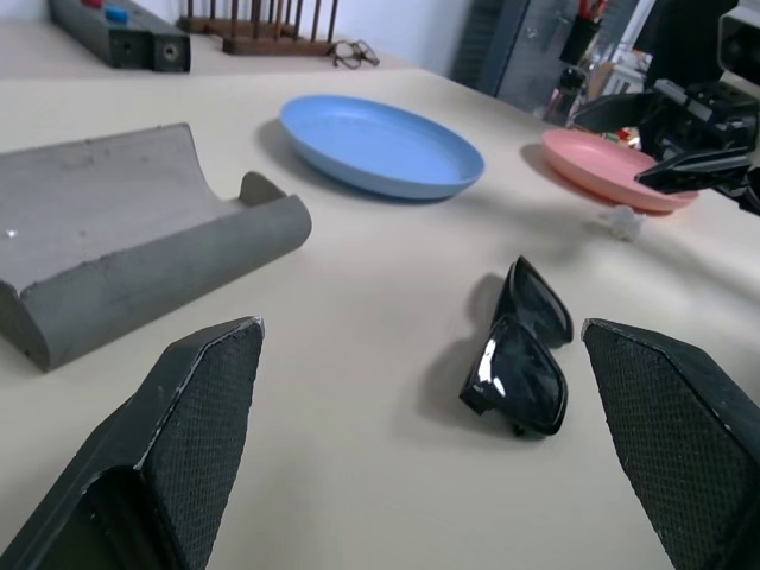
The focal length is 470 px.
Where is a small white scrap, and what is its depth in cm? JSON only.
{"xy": [624, 220], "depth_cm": 43.7}
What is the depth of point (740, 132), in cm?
28.8
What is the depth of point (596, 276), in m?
0.360
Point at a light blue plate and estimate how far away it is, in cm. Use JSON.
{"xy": [384, 149], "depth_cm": 46.0}
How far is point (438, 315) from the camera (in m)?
0.276
